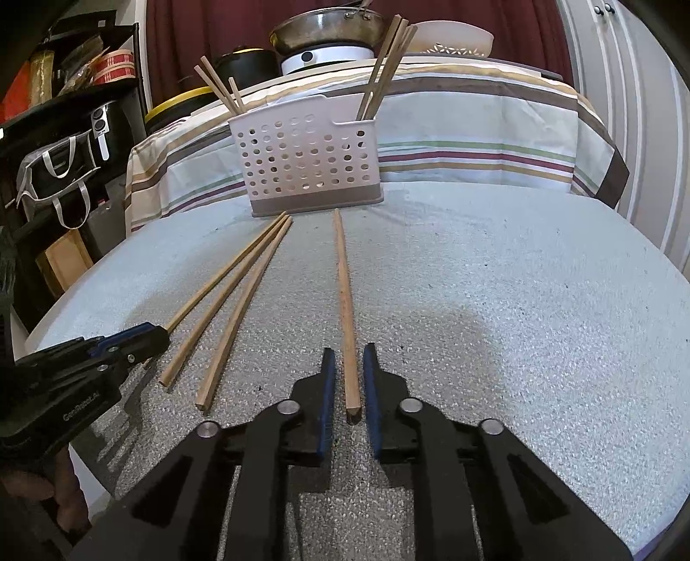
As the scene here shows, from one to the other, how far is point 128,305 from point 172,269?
0.231 ft

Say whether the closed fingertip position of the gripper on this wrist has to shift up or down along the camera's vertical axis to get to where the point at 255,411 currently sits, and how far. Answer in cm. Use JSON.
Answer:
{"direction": "down", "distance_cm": 2.2}

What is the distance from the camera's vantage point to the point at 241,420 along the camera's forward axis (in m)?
0.111

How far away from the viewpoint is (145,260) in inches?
12.07

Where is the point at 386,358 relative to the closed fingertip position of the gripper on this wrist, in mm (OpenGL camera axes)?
(19, 2, -1)

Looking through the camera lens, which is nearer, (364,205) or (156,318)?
(156,318)

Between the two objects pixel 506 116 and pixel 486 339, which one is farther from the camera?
pixel 506 116

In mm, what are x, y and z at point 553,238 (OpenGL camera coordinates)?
(207, 53, -201)

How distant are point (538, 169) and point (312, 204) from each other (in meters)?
0.425

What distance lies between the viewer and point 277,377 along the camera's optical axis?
12.9 cm

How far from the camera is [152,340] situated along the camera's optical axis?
135mm

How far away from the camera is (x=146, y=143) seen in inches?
22.38

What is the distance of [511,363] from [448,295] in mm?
62

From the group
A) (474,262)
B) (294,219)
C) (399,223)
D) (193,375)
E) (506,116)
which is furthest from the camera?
(506,116)

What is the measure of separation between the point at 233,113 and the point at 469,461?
1.278 ft

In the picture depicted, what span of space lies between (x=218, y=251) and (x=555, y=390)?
1.044 feet

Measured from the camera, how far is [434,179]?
0.456 m

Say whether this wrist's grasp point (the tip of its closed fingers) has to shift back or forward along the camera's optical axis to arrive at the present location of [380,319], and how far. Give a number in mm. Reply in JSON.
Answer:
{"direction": "forward", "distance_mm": 24}

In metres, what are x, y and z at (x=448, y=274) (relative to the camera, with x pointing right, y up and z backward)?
(0.072, 0.012, -0.178)

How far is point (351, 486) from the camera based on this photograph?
82mm

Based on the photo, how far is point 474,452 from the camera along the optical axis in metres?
0.060

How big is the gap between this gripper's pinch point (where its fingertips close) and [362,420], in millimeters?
31

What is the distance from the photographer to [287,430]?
0.069 m

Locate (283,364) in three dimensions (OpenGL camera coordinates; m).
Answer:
(-0.034, -0.040, -0.136)

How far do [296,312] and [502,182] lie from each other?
1.570ft

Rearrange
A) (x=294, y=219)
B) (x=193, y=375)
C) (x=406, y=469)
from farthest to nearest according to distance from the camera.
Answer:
(x=294, y=219) > (x=193, y=375) > (x=406, y=469)
